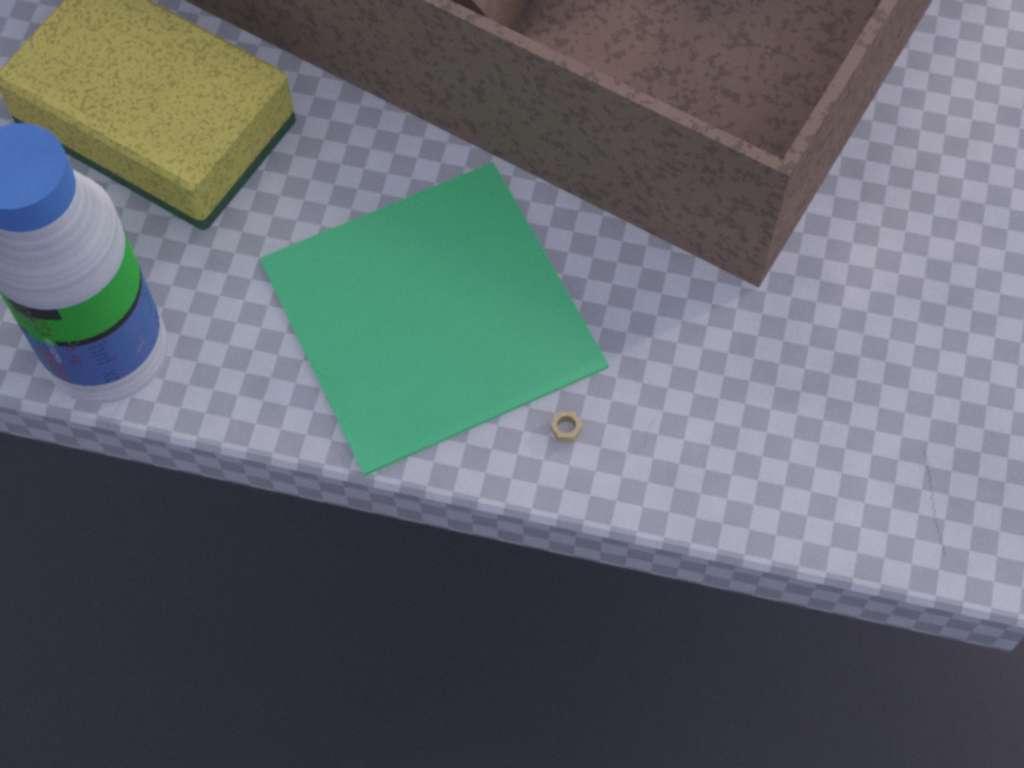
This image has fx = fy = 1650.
- Which is further off, point (416,337) or the bottle at (73,274)?
- Point (416,337), it's more distant.
- Which is further off, the sponge at (150,102) or point (44,452)?
- Point (44,452), it's more distant.
- Please tell me the depth of point (639,617) as seen from the camera.
- The depth is 51.8 inches.
- Let me know the depth of the nut at (566,418).
- It's roughly 22.7 inches from the lens.
